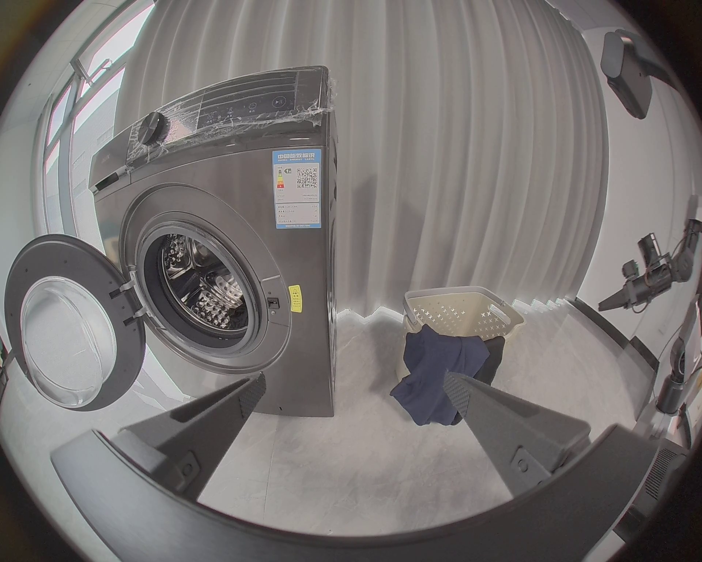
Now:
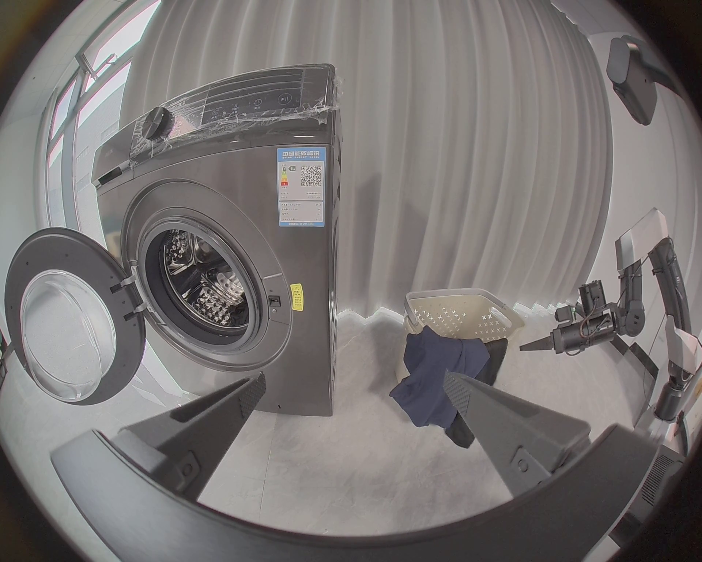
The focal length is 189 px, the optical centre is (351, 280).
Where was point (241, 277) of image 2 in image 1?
[240, 280]
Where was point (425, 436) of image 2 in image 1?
[427, 434]
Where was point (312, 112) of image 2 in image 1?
[306, 114]
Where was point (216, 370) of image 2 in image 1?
[217, 373]
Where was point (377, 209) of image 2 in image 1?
[374, 209]
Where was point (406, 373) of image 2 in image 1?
[406, 372]
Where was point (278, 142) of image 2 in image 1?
[274, 145]
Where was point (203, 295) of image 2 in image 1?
[202, 299]
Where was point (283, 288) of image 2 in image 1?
[281, 290]
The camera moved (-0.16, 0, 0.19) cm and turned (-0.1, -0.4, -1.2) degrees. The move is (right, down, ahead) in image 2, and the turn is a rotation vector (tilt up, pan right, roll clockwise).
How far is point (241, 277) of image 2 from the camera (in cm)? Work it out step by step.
In image 1: (240, 280)
Lens distortion: too large to triangulate
Depth ≈ 30.3 cm
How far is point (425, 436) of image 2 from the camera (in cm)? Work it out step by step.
In image 1: (427, 434)
Lens distortion: too large to triangulate
Depth ≈ 48.1 cm
